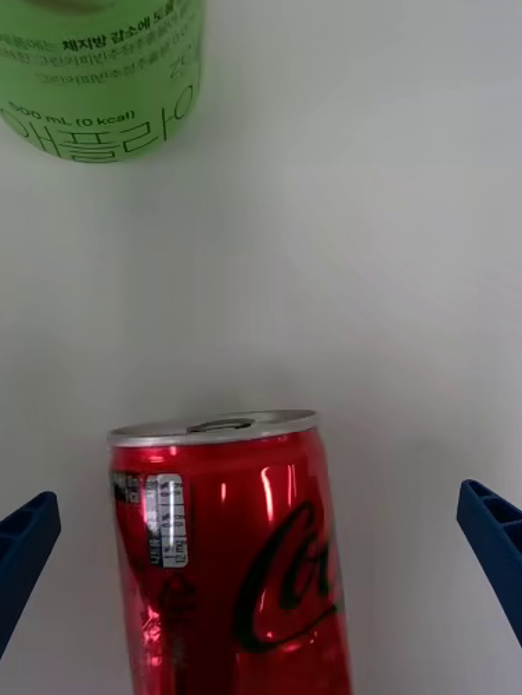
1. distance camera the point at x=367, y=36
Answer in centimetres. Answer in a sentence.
Measured from the camera, the point at x=367, y=36 is 17.7 centimetres away.
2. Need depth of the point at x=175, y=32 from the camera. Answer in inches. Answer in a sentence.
The point at x=175, y=32 sits 4.5 inches from the camera.
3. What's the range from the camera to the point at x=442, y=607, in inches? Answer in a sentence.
Seen from the camera, the point at x=442, y=607 lies at a depth of 6.6 inches.
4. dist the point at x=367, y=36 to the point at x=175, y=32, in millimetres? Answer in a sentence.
From the point at x=367, y=36 to the point at x=175, y=32 it is 90 millimetres.
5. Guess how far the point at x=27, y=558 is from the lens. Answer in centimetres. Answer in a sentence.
From the lens, the point at x=27, y=558 is about 12.1 centimetres away.
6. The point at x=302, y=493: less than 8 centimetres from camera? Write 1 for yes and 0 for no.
0
